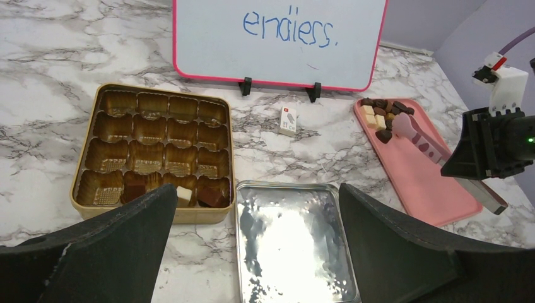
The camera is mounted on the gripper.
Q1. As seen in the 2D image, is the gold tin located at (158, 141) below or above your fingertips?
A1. Above

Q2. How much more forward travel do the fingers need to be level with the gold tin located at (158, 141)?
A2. About 7 inches

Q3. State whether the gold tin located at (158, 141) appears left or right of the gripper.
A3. Left

